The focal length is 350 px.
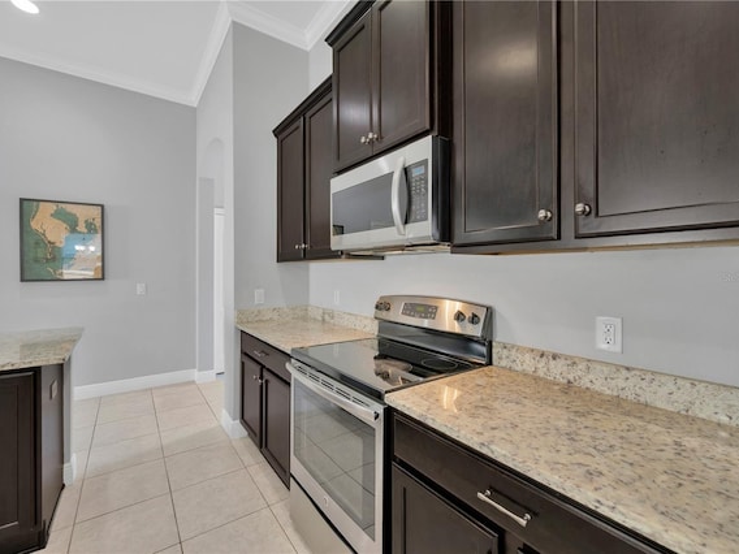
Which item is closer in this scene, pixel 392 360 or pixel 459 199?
pixel 459 199

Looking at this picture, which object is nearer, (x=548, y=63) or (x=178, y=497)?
(x=548, y=63)

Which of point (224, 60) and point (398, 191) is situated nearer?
point (398, 191)

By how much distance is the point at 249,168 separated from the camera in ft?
8.93

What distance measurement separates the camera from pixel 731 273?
3.23ft

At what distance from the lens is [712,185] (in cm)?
78

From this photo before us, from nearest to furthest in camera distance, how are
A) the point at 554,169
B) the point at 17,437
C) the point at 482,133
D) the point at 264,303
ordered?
the point at 554,169, the point at 482,133, the point at 17,437, the point at 264,303

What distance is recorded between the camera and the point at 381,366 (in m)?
1.53

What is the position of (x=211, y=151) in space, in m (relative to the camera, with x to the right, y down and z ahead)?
(-1.68, -1.33, 3.58)

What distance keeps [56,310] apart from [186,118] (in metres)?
2.39

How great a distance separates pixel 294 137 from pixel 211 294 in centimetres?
234

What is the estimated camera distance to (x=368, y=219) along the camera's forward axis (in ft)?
5.34

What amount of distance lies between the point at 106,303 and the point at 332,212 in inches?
117

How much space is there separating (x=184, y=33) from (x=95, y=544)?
11.7 ft

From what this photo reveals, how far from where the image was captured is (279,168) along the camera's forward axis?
273 centimetres

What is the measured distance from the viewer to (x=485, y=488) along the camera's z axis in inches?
35.0

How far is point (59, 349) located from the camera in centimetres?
169

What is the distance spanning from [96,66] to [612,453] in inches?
185

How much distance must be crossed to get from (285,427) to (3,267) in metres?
3.10

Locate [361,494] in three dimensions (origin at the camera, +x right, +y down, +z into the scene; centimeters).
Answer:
(-4, 84, 133)

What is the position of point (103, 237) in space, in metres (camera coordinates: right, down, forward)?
(-2.69, -0.40, 3.36)

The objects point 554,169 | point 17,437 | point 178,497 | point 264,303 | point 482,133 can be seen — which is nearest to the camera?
point 554,169

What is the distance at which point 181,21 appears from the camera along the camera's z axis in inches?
105
